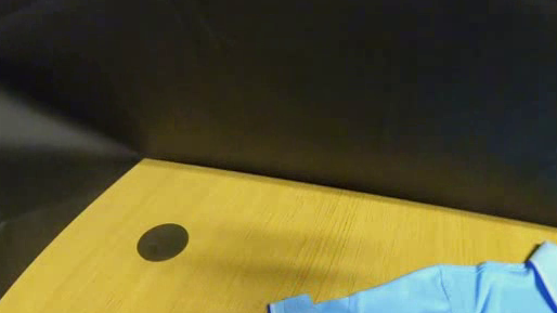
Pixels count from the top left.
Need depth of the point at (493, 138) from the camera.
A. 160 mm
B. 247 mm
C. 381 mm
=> B
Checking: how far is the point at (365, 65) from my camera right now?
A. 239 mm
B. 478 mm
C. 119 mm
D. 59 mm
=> A
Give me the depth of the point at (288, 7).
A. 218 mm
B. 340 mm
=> A
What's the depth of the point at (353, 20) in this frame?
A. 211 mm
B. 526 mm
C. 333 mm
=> A
